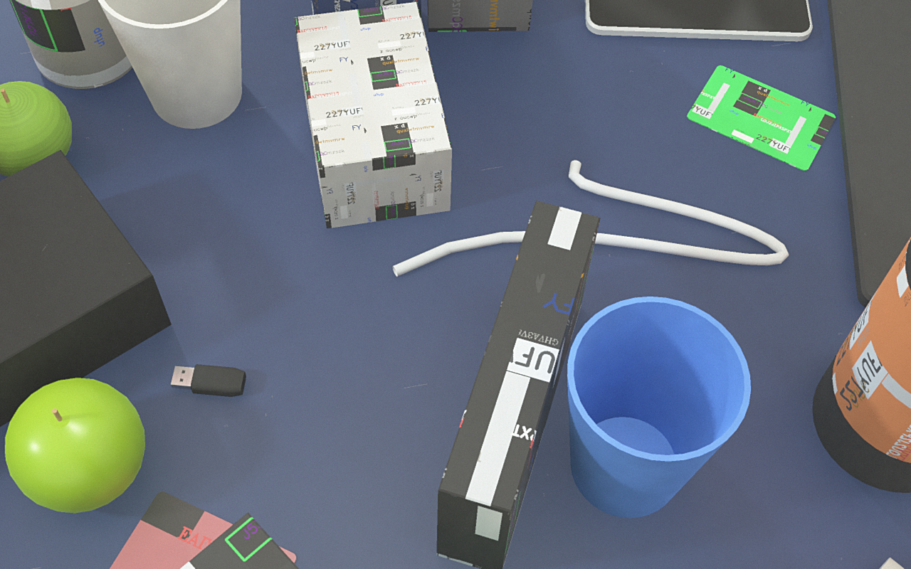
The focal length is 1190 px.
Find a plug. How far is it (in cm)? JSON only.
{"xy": [210, 380], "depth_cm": 67.5}
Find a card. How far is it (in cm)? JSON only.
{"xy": [761, 117], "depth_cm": 79.4}
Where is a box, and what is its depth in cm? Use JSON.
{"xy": [374, 114], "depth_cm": 70.6}
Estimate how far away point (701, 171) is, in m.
0.771
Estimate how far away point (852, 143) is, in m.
0.770
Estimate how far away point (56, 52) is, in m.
0.758
